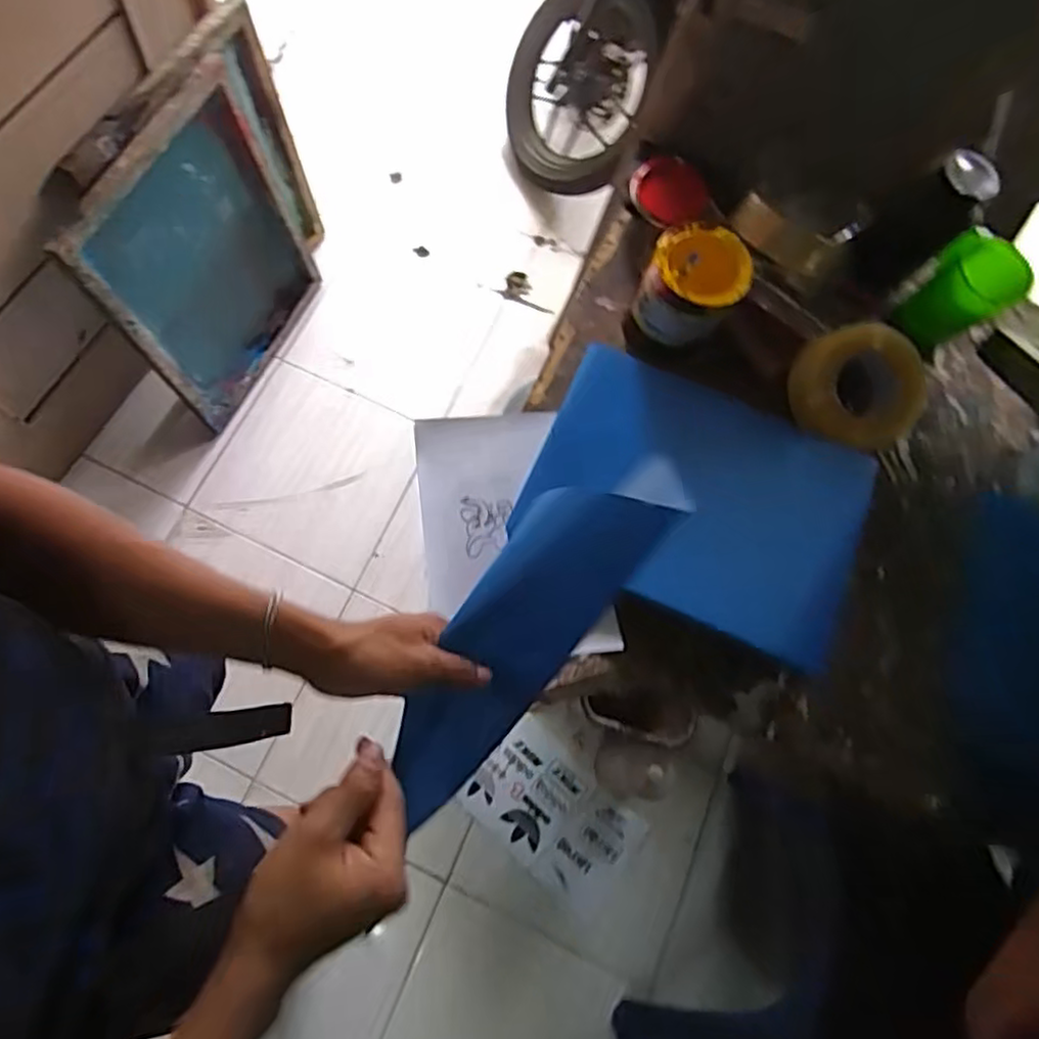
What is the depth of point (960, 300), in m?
0.834
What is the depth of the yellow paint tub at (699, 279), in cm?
83.3
